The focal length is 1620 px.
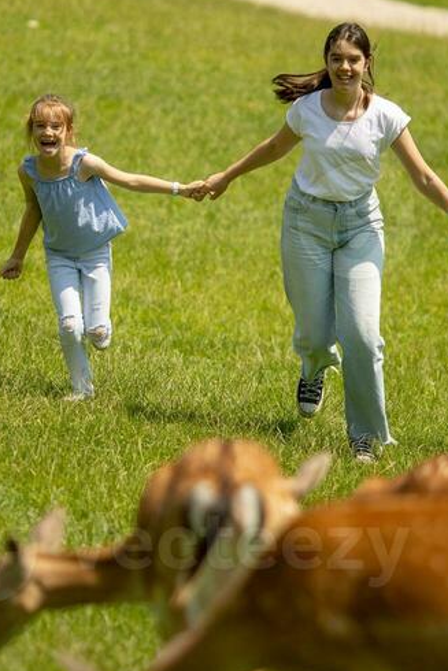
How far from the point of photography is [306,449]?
8940mm

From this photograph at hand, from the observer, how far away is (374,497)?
514 centimetres

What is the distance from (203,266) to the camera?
12726 millimetres

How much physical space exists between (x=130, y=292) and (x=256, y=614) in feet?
24.5

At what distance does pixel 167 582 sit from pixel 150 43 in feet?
45.3

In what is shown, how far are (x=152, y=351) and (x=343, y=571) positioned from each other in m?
6.19

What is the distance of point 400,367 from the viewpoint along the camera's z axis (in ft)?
36.5

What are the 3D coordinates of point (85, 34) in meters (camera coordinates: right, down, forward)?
(-1.57, -3.40, 18.22)

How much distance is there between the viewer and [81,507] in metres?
7.56

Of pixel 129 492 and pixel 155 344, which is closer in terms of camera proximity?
pixel 129 492

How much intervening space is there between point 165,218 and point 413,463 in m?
5.52

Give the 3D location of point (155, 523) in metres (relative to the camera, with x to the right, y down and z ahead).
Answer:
(-0.22, 0.61, 5.30)

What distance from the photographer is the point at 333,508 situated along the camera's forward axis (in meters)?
4.78

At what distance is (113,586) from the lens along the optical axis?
17.5 ft

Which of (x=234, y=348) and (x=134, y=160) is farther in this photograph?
(x=134, y=160)

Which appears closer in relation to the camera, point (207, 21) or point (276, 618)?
point (276, 618)

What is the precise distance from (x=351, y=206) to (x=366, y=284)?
43cm

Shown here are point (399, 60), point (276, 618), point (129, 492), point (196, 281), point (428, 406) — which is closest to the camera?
point (276, 618)

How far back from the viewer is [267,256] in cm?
1316

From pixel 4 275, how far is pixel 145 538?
13.5ft

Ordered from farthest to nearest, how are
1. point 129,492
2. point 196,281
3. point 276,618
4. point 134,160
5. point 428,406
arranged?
point 134,160, point 196,281, point 428,406, point 129,492, point 276,618

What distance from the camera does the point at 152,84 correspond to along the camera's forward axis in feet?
55.6

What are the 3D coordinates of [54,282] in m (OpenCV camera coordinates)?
(-0.97, -0.30, 9.28)
